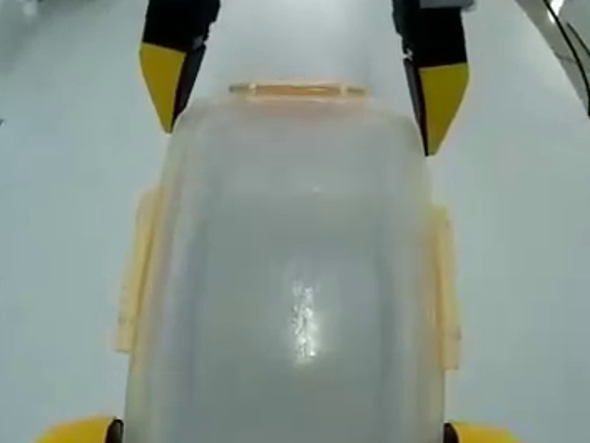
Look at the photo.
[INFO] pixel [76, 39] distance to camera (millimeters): 325
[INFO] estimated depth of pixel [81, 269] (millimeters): 200
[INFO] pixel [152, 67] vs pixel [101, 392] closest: pixel [152, 67]
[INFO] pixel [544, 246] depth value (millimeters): 199
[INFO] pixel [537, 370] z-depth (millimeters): 165
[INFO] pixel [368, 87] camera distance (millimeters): 256
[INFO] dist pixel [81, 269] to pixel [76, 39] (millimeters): 309
